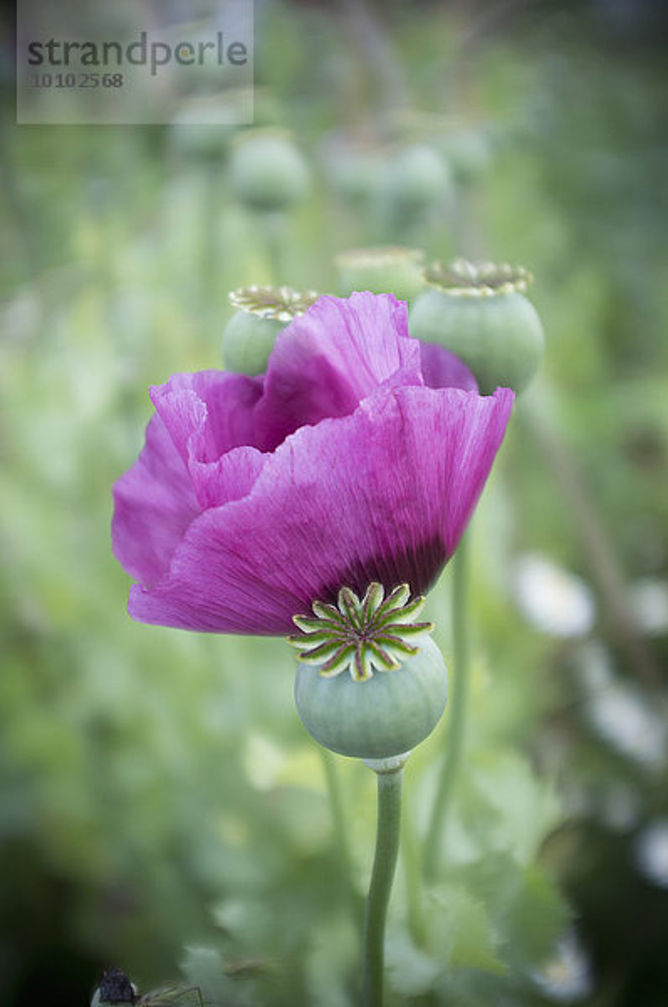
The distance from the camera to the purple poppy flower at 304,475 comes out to 0.31 metres.
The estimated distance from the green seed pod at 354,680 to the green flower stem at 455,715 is 0.12 metres.
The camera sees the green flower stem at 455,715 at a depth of 0.44 metres.
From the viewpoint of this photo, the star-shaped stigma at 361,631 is 0.33 metres away.
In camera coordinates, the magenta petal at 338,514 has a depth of 0.32 metres.
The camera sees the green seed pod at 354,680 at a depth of 0.32 metres.
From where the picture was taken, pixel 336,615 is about 0.33 metres away.
